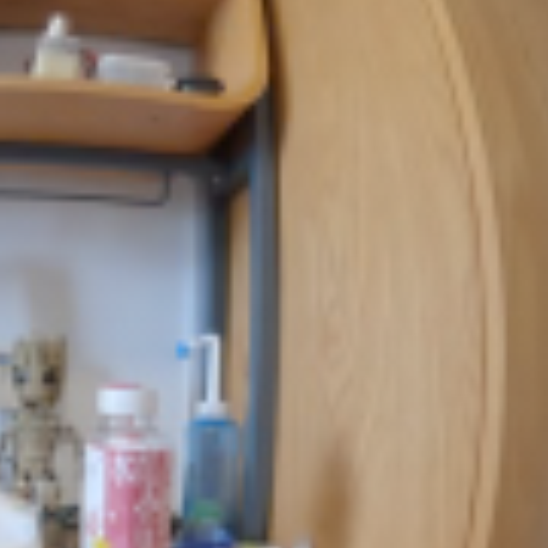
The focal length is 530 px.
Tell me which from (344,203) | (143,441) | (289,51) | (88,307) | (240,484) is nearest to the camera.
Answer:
(143,441)

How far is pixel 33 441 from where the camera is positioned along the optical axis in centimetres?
53.6

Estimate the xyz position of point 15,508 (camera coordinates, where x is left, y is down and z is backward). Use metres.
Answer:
(0.249, 0.225, -0.440)

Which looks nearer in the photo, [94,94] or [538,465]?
[538,465]

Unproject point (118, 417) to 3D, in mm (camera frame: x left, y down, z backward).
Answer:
(98, 91, -322)

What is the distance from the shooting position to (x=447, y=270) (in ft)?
1.271

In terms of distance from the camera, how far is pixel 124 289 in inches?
29.66

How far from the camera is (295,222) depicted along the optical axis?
2.019 ft

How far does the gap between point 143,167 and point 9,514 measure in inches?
18.40

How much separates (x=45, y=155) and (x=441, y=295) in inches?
19.96

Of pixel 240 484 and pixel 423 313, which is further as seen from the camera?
pixel 240 484

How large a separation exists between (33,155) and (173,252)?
0.259m

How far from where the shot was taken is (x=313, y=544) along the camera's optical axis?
1.596ft

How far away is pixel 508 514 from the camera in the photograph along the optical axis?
0.317 metres

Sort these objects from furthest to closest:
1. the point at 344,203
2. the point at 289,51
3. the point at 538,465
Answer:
the point at 289,51
the point at 344,203
the point at 538,465

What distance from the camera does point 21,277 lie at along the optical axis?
691mm

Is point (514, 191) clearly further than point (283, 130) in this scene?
No

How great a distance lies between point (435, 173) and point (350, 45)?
0.650 ft

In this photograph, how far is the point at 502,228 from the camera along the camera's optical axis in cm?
35.3

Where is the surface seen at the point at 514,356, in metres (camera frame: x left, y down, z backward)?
(-0.168, 0.044, -0.336)

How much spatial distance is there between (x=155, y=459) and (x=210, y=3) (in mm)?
719

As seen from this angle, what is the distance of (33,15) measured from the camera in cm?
73.1

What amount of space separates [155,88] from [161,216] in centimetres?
27.4
